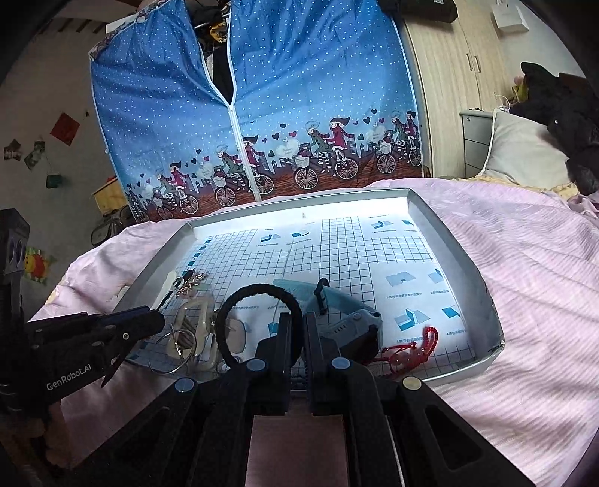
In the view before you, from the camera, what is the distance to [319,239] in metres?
0.274

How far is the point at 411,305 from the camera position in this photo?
0.543 feet

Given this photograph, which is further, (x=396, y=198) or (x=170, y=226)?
(x=170, y=226)

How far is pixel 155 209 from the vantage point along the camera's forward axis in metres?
1.002

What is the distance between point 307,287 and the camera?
19.3 cm

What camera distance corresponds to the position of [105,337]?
103 millimetres

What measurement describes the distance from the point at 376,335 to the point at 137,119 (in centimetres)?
124.6

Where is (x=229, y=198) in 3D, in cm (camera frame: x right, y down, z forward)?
(-29.7, -27.8, 97.5)

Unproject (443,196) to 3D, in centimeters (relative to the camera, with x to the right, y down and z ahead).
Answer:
(24.4, -10.7, 31.3)

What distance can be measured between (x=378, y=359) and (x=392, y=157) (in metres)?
0.949

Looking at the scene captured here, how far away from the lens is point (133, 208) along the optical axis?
41.33 inches

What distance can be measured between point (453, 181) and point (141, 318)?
51.2 cm

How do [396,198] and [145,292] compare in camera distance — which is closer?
[145,292]

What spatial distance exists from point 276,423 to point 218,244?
0.268m

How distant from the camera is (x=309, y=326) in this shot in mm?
103

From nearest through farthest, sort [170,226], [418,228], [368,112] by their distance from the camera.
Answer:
[418,228] → [170,226] → [368,112]

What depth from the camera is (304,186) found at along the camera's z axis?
3.037ft
